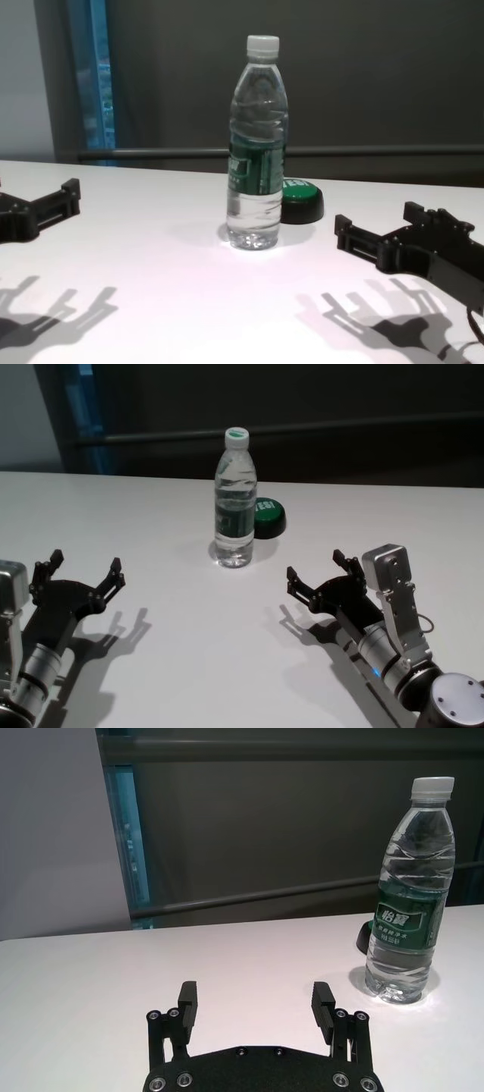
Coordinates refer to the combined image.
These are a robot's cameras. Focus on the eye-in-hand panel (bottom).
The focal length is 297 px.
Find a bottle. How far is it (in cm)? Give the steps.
Position in the image: (412, 891)
Endpoints: (382, 1000), (436, 777)
Size in pixels = sqrt((436 - 382)^2 + (1000 - 777)^2) = 229 px
Real size ≈ 23.2 cm
Depth = focal length * real size / size in pixels = 297 * 23.2 / 229 = 30.1 cm
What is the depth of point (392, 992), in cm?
32.9
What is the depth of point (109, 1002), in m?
0.344
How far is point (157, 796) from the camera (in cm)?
84.4
